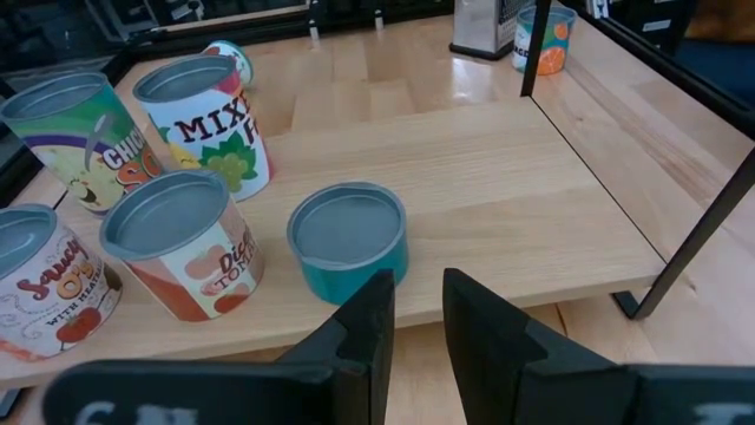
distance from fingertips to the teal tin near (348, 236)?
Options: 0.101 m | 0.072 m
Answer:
0.101 m
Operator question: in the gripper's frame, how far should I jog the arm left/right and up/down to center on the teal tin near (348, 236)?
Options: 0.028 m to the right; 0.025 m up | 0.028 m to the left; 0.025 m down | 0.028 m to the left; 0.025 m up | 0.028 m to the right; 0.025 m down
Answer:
0.028 m to the left; 0.025 m down
